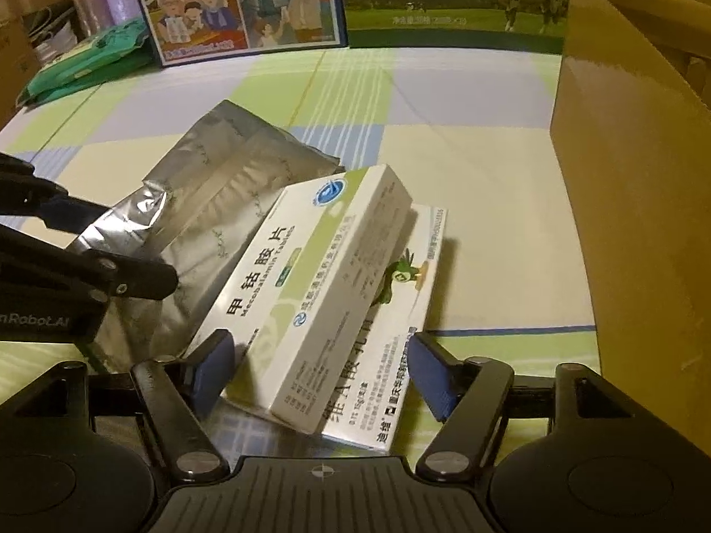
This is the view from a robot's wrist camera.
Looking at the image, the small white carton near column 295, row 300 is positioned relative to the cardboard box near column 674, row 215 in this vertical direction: down.
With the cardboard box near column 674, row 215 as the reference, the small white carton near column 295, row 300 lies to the left in the picture.
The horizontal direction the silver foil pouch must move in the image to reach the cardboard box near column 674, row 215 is right.
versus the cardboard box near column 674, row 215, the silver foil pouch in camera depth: farther
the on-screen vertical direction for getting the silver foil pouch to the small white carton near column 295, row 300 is down
